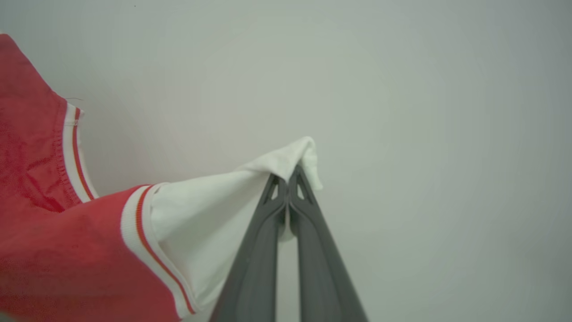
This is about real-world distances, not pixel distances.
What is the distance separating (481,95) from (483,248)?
0.804ft

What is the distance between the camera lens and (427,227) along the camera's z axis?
341 millimetres

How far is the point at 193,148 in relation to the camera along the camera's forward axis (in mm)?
326

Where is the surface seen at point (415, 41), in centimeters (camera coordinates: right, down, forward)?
(17.3, -15.5, 28.1)

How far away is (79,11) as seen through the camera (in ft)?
0.946

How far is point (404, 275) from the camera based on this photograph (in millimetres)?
363

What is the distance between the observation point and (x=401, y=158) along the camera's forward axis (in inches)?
12.67

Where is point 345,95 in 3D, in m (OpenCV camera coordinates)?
(0.085, -0.089, 0.305)

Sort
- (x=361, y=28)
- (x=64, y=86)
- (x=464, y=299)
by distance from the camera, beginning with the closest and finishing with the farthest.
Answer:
(x=361, y=28) → (x=64, y=86) → (x=464, y=299)

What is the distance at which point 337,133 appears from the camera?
0.318m

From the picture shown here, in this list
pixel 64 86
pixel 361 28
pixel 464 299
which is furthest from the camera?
pixel 464 299

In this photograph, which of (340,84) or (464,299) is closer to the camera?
(340,84)

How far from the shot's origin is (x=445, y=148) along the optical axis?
311 millimetres

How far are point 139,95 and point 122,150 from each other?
92 millimetres

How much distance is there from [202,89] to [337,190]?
24.9 centimetres

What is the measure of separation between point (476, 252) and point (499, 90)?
0.254 m

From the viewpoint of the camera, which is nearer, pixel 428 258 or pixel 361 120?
pixel 361 120

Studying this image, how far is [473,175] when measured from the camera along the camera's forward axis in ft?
1.032

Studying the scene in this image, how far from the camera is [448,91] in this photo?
0.293 meters

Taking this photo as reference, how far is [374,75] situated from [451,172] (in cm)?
18.5

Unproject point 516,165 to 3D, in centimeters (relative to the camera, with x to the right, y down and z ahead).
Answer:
(33.8, 0.9, 30.0)

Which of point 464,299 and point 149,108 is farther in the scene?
point 464,299

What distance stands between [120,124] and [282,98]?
0.249 m
